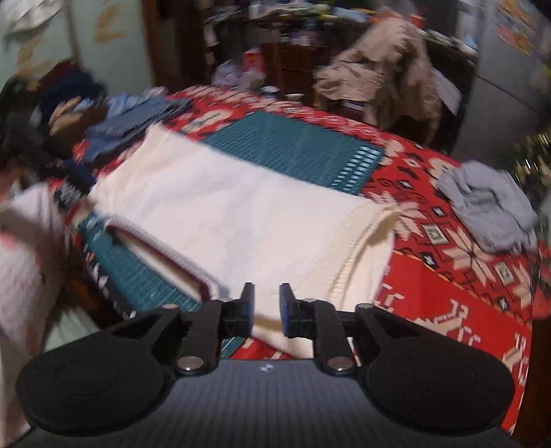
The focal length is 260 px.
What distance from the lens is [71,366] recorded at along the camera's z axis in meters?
0.042

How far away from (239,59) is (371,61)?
5.766ft

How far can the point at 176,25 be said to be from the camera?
85.91 inches

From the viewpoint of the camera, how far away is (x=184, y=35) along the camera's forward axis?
2196 mm

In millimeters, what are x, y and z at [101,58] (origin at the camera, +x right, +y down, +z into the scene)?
(-1187, -1222, 1243)

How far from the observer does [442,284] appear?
24.0 cm

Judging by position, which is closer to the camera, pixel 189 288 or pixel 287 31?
pixel 189 288

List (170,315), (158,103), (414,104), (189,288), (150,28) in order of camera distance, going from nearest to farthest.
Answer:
1. (170,315)
2. (189,288)
3. (158,103)
4. (414,104)
5. (150,28)

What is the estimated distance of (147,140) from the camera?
447 millimetres

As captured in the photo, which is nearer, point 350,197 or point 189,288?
point 189,288

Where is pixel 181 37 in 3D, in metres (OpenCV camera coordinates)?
(-0.993, -2.227, 2.251)

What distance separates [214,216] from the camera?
31.4cm

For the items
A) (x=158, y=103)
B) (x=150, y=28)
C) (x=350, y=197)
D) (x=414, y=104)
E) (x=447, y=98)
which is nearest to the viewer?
(x=350, y=197)

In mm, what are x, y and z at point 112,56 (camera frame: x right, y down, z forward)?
(-1132, -1268, 1309)

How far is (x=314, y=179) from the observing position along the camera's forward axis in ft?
1.227

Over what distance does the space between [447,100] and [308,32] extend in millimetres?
1095

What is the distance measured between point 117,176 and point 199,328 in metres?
0.410

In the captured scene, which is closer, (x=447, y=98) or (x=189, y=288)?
(x=189, y=288)

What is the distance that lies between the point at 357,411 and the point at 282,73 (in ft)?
6.985

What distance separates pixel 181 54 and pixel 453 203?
3202mm

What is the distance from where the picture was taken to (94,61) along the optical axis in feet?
3.975

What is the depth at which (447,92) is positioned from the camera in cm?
108.5

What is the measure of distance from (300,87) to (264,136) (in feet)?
5.313
